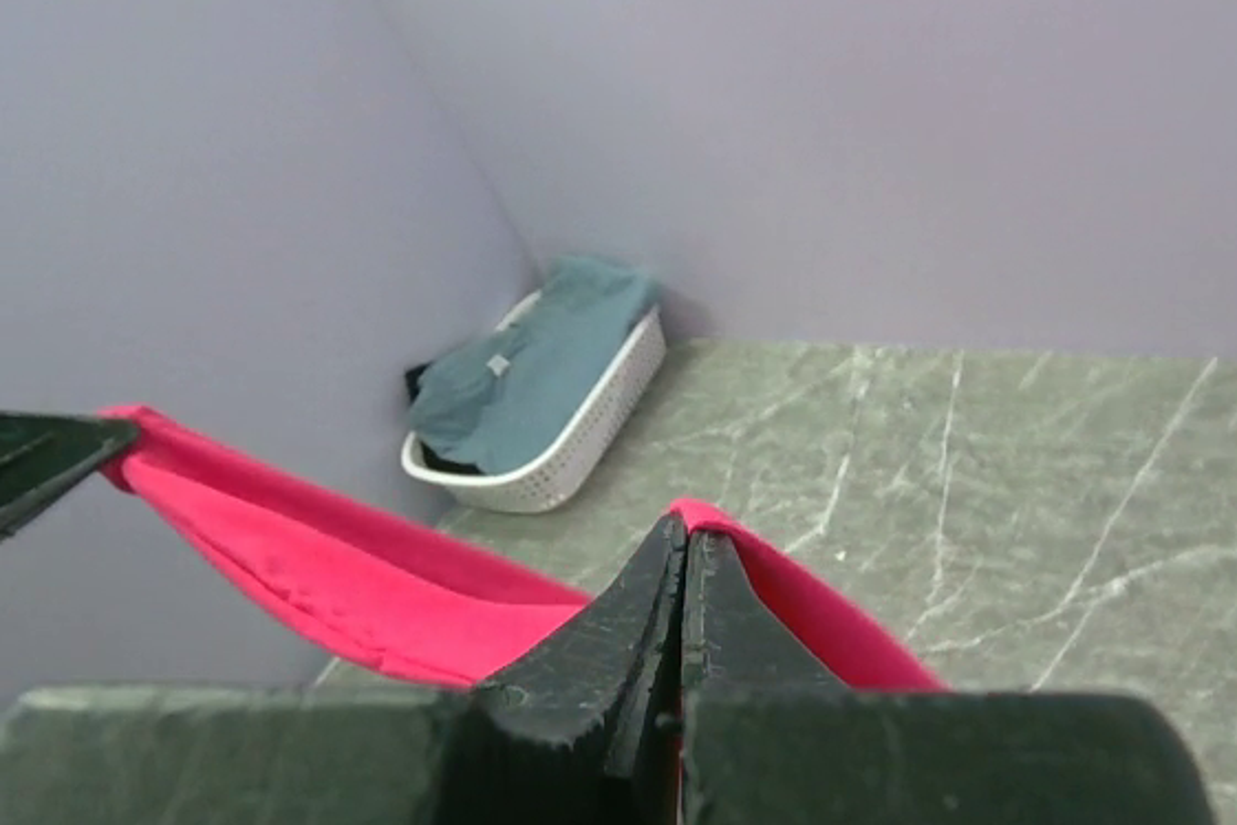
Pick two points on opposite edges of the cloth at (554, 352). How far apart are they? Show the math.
True size ≈ 32.5 cm
Endpoints: (435, 450), (646, 278)
Apparent size = √((646 − 435)² + (450 − 278)²) = 272 px
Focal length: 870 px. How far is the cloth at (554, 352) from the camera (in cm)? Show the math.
Depth = focal length × true size / apparent size = 870 × 32.5 / 272 = 104.0 cm
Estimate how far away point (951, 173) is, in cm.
79.5
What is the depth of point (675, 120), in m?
0.897
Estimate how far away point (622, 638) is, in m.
0.090
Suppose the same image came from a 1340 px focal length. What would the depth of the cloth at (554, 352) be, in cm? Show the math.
Depth = focal length × true size / apparent size = 1340 × 32.5 / 272 = 160.1 cm
